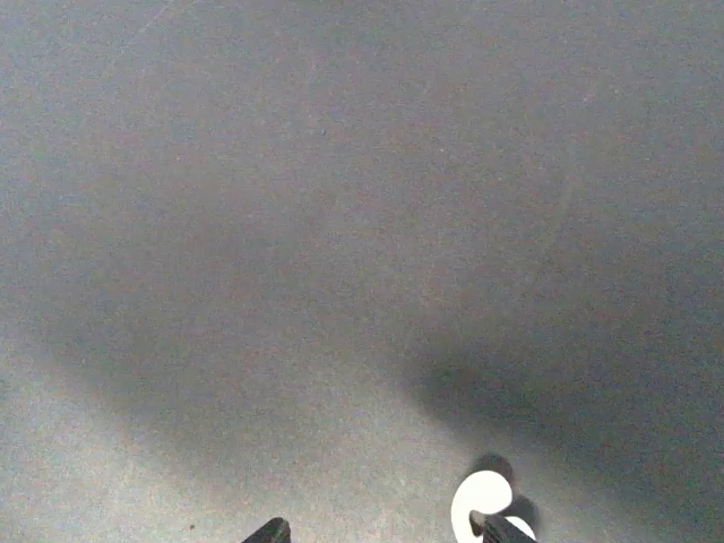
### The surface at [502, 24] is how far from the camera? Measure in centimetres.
Roughly 18.8 centimetres from the viewpoint.

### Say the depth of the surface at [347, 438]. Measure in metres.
The surface at [347, 438] sits about 0.174 metres away.

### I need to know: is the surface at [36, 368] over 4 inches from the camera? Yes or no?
Yes.

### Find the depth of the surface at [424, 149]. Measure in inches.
Looks like 7.4 inches.

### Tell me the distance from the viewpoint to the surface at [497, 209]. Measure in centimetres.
Its depth is about 17.5 centimetres.

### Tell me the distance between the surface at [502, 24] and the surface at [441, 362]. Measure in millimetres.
Just about 132 millimetres.

